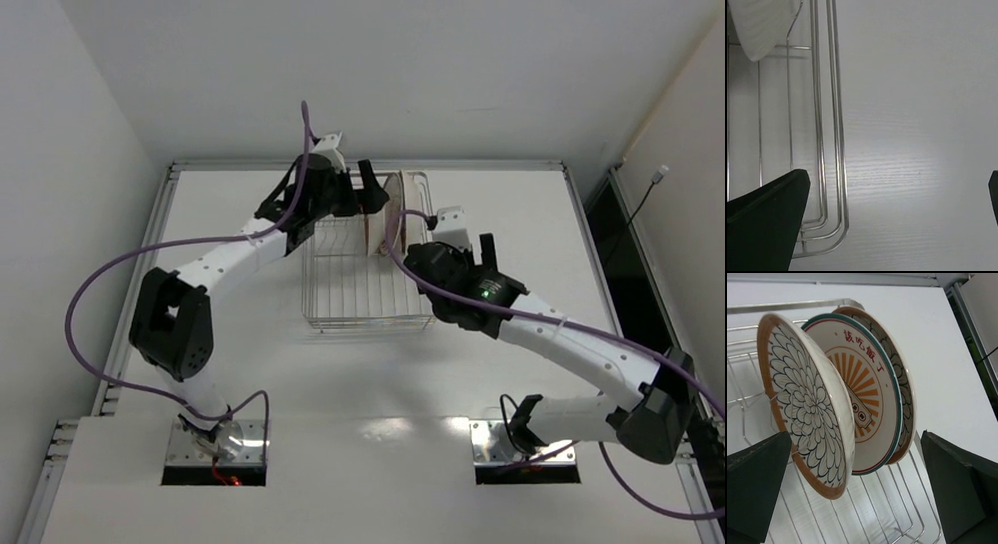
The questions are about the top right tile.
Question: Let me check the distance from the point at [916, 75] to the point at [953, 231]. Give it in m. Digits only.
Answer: 0.209

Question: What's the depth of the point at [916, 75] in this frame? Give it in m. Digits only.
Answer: 0.407

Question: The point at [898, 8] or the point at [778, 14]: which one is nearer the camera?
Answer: point at [778, 14]

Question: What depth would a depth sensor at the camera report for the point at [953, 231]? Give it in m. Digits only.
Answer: 0.376

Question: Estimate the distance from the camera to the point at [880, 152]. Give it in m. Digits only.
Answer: 0.376

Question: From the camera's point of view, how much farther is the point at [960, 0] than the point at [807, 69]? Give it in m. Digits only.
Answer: 0.068

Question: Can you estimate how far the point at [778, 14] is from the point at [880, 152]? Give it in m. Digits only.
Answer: 0.190

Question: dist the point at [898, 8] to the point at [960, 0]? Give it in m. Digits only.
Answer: 0.104

